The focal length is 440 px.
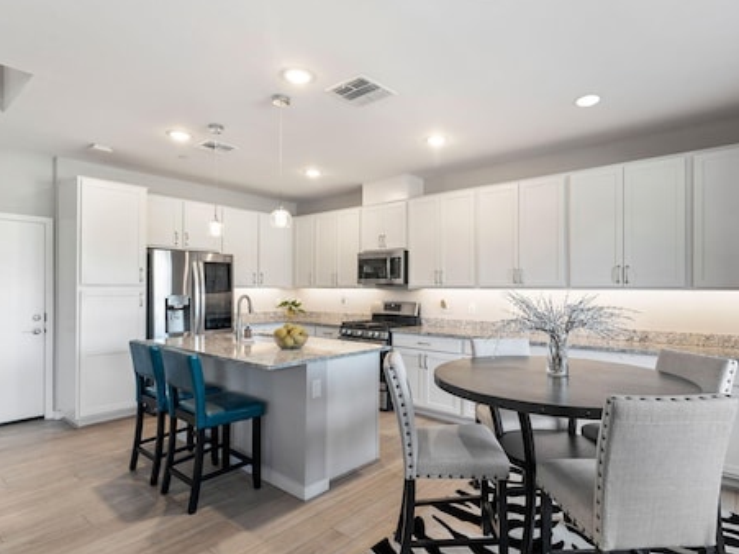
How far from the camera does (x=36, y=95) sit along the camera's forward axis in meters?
3.32

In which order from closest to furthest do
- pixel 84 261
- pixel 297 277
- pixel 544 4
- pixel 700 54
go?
pixel 544 4 < pixel 700 54 < pixel 84 261 < pixel 297 277

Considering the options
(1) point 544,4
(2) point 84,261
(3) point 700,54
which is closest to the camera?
(1) point 544,4

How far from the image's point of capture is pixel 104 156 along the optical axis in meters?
4.82

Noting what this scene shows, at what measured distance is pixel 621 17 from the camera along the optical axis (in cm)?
213

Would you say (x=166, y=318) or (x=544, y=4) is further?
(x=166, y=318)

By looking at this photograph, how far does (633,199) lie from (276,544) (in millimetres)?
3611

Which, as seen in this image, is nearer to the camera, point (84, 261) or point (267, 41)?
point (267, 41)

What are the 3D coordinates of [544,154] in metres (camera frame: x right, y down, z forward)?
(1.79, -1.23, 4.38)

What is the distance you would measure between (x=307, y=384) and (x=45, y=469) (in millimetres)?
2236

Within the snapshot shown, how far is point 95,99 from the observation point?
11.0ft

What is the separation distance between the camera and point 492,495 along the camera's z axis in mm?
2767

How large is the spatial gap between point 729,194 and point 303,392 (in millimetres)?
3369

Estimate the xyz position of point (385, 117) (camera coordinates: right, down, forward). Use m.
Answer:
(0.15, -1.26, 3.52)

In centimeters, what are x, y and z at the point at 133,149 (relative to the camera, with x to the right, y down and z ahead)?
(-229, -124, 456)

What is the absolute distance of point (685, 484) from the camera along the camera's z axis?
4.67ft

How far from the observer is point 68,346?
459 cm

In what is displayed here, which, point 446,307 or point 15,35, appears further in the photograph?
point 446,307

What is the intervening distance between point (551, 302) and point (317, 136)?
2.71 m

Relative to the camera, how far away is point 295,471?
2.93m

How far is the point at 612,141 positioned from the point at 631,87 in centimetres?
116

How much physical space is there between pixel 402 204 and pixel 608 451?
4.09 m

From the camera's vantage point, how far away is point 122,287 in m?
4.76
